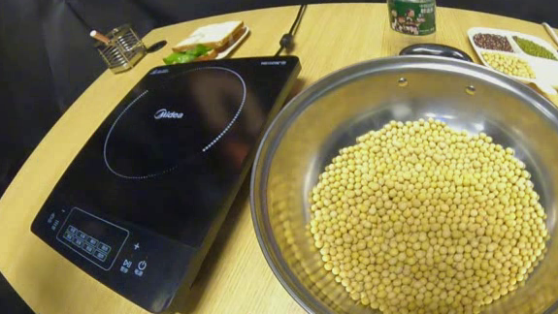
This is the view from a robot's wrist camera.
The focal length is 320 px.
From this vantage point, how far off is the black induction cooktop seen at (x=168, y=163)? Around 28.8 centimeters.
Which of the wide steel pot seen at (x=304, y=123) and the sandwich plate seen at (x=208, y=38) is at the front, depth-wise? The wide steel pot is nearer.
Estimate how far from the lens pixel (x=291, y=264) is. The camera is 18.5 centimeters from pixel (x=291, y=264).
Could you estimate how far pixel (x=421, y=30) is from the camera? Its depth is about 32.7 centimeters.
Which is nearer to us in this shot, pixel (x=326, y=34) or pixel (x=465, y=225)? Pixel (x=465, y=225), it seems.
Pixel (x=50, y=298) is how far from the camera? That's 25.8 centimeters.
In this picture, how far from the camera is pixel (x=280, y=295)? Depth: 22.4 centimeters.
